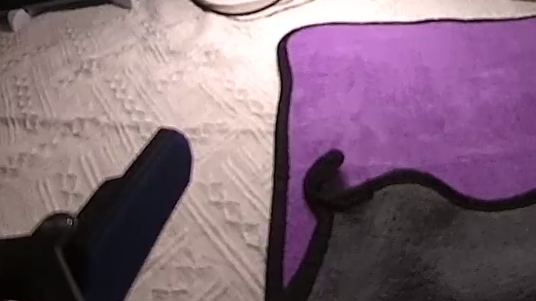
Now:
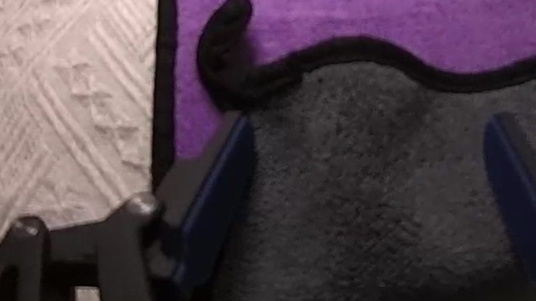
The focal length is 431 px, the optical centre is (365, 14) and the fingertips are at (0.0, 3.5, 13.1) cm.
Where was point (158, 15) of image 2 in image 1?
[274, 158]
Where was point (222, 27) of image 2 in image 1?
[322, 167]
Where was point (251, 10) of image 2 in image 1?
[342, 158]
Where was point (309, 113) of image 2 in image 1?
[376, 213]
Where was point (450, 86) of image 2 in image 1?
[474, 206]
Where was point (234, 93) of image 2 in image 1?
[328, 203]
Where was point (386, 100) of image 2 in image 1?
[424, 204]
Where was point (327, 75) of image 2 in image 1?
[389, 190]
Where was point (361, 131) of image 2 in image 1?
[407, 219]
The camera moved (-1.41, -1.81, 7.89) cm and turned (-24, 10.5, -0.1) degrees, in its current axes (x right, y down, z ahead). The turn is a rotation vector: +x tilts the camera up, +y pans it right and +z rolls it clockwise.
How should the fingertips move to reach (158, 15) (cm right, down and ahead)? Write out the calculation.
Match in image 1: (274, 158)
Lens distortion: too large to triangulate
Depth by eye ≈ 15.7 cm
Right of the camera ≈ -8.2 cm
Down from the camera ≈ 0.0 cm
From the fingertips = (right, down, depth) - fingertips = (-8.2, 0.0, 15.7) - (0.0, 3.5, 13.1) = (-8.2, -3.5, 2.6) cm
Would the fingertips close on that exact spot? no
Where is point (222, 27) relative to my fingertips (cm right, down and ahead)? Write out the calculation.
Match in image 1: (322, 167)
Lens distortion: too large to triangulate
Depth by eye ≈ 14.6 cm
Right of the camera ≈ -5.0 cm
Down from the camera ≈ 0.5 cm
From the fingertips = (right, down, depth) - fingertips = (-5.0, 0.5, 14.6) - (0.0, 3.5, 13.1) = (-5.0, -3.0, 1.5) cm
Would the fingertips close on that exact spot? no
